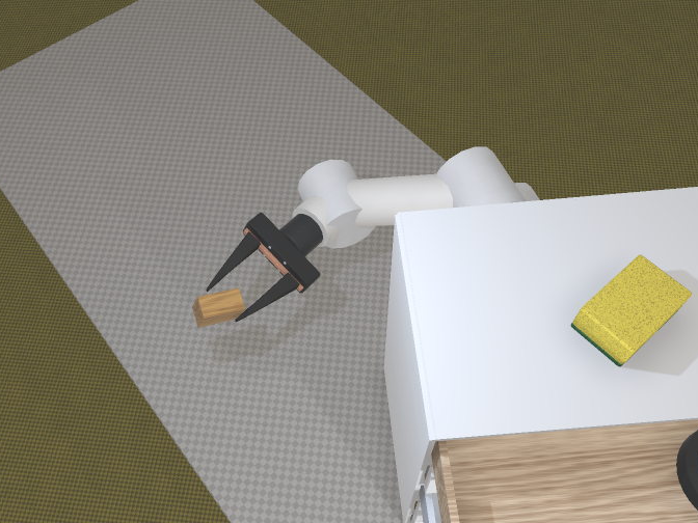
how far the block near (218, 307) from the point at (203, 72)

81.8 cm

Along the viewing direction, how far away is the sponge near (629, 309)?

67.2 cm

In the actual world, the point at (399, 461) is how far from the sponge near (629, 309)?

48.0 cm

